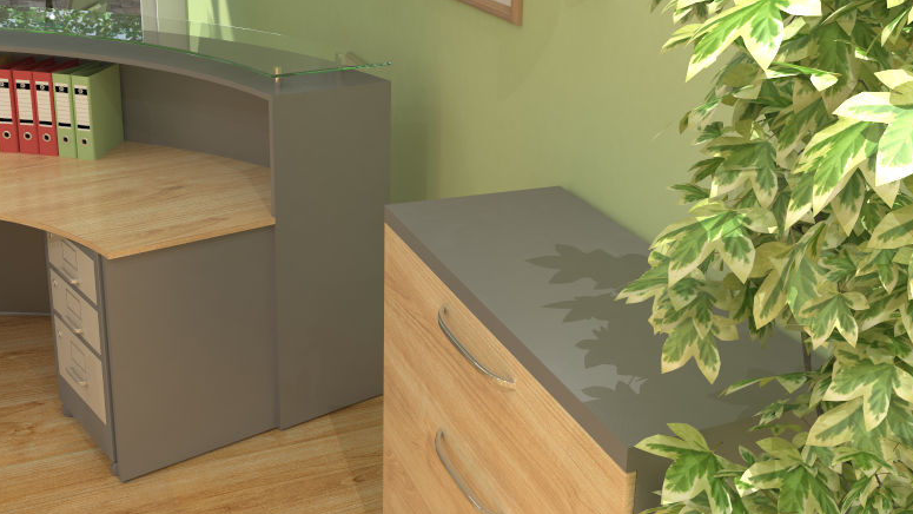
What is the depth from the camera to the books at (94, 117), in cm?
352.3
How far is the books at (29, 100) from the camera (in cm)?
354.6
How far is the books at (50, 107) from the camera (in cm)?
354.1
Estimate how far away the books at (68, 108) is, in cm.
353.4
